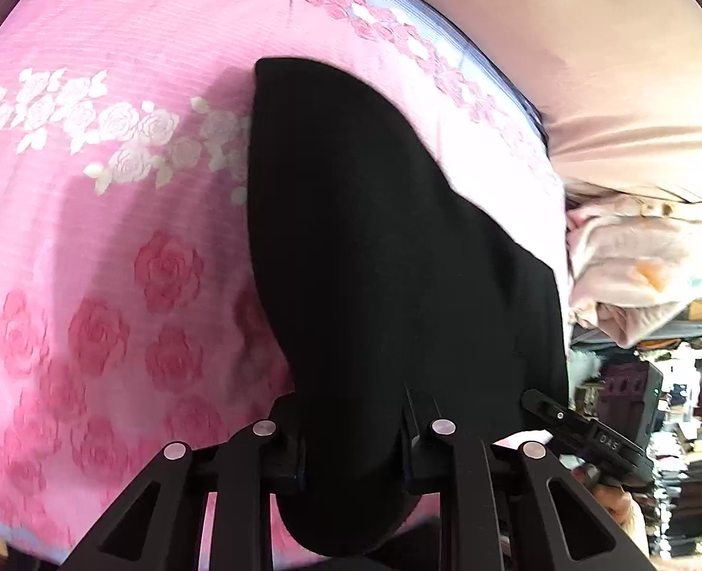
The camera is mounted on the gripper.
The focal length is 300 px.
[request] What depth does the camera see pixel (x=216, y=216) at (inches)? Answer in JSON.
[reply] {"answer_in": 5.8}
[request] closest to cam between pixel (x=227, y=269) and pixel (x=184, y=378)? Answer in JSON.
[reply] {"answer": "pixel (x=184, y=378)"}
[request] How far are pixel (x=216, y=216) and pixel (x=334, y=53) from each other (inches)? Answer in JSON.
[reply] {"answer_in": 7.4}
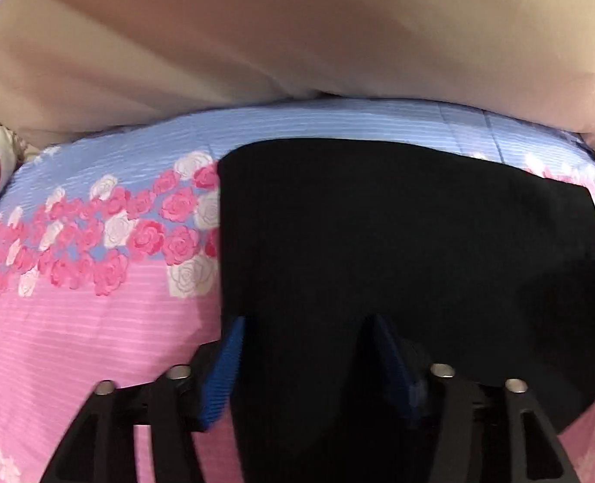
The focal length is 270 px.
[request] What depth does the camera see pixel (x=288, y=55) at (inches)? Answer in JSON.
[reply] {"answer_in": 7.5}
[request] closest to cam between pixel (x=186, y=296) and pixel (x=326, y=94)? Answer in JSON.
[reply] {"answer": "pixel (x=186, y=296)"}
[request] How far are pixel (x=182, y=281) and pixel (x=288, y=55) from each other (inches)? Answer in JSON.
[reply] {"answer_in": 7.8}
